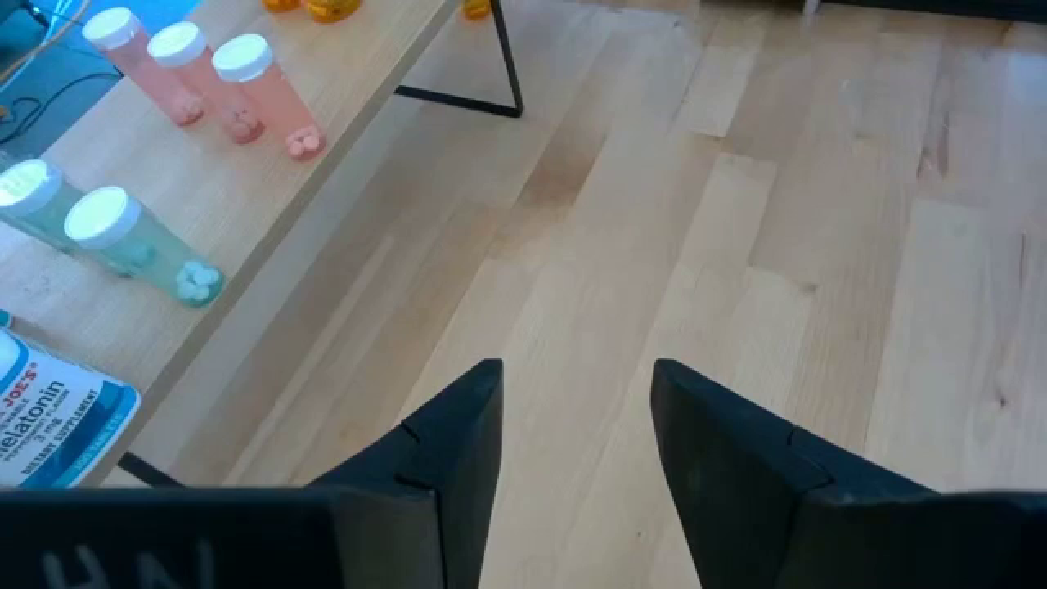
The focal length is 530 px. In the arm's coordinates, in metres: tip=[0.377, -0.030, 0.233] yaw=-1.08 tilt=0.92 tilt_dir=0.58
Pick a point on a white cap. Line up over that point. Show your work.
White cap: at (103, 213)
Spot straight below the gripper: (595, 547)
Offset right in the image ≈ -0.183 m
Offset up in the image ≈ 0.098 m
Image right, in the arm's axes = (cos(yaw), sin(yaw)) = (cos(-1.08), sin(-1.08)) = (0.471, -0.882)
Image up, in the arm's axes = (-sin(yaw), cos(yaw)) = (0.882, 0.471)
Move = offset right × image right + offset up × image up = -0.183 × (0.471, -0.882) + 0.098 × (0.882, 0.471) = (0.000, 0.208) m
Goal = tip + move = (0.377, -0.030) + (0.000, 0.208) = (0.377, 0.178) m
Distance to move = √(0.000² + 0.208²) = 0.208 m
Already lined up (within 0.02 m)? 0.208 ≥ 0.02, so no
